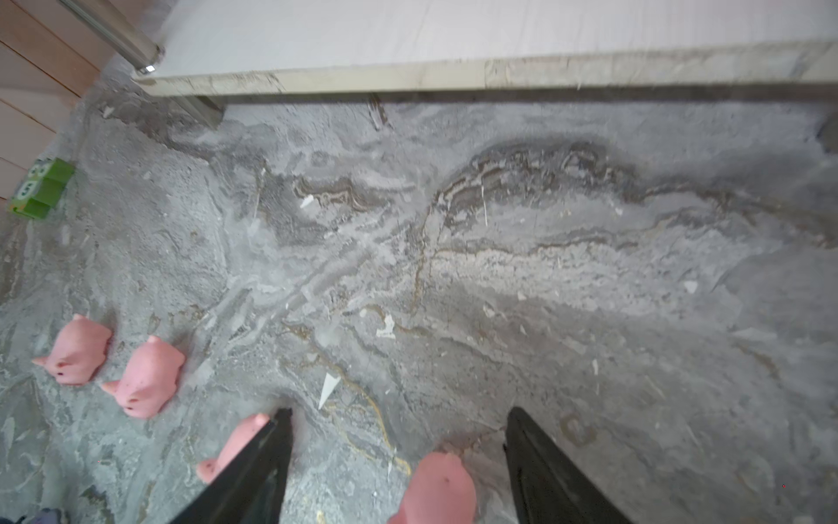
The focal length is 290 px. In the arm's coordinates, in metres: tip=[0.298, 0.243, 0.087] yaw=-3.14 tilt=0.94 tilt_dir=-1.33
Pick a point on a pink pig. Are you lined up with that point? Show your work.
Pink pig: at (434, 489)
Going straight down, the gripper lands at: (443, 418)
Offset right in the image ≈ -0.002 m
Offset up in the image ≈ -0.026 m
Image right, in the arm's axes = (cos(yaw), sin(yaw)) = (cos(-3.14), sin(-3.14)) = (-1.000, -0.002)
Image up, in the arm's axes = (-sin(yaw), cos(yaw)) = (0.002, -1.000)
Move = offset right × image right + offset up × image up = -0.002 × (-1.000, -0.002) + (-0.026) × (0.002, -1.000) = (0.002, 0.026) m
Target = tip + move = (0.298, 0.243) + (0.002, 0.026) = (0.300, 0.269) m
Distance to move = √(0.002² + 0.026²) = 0.026 m
Lined up (within 0.02 m)? 0.026 ≥ 0.02, so no
